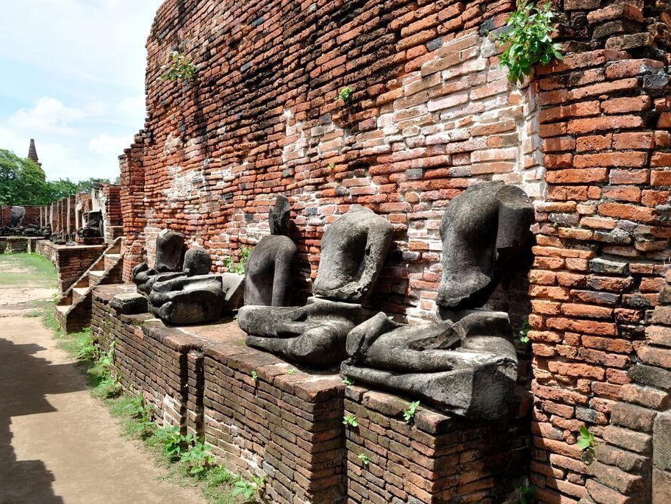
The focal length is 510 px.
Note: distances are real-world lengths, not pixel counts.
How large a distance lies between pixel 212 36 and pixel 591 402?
6427mm

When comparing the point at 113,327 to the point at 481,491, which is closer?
the point at 481,491

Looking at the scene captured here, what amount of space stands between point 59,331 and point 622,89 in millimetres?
9555

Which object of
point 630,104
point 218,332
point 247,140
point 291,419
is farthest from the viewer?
point 247,140

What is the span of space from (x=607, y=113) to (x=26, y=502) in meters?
4.71

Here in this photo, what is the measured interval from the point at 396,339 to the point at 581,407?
108cm

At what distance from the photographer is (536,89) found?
118 inches

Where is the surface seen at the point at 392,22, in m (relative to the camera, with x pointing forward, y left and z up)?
(4.09, -0.46, 1.85)

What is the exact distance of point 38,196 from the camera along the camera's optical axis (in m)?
47.0

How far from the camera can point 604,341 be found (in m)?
2.72

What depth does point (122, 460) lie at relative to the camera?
4.47m

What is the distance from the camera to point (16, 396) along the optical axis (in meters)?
6.03

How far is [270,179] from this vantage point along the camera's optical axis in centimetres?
587

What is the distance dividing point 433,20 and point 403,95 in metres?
0.59

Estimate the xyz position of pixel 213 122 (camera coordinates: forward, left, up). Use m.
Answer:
(7.01, 1.68, 1.79)

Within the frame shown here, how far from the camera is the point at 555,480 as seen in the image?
9.57 feet

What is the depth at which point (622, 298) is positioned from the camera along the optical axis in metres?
2.68

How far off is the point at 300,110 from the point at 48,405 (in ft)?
14.3

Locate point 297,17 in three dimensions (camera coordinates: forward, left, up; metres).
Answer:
(5.26, 0.40, 2.43)

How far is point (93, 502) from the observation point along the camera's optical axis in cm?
377

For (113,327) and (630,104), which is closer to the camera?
(630,104)

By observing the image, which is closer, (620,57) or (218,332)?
(620,57)

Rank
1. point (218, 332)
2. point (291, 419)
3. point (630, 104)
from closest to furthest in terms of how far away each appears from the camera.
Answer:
point (630, 104), point (291, 419), point (218, 332)
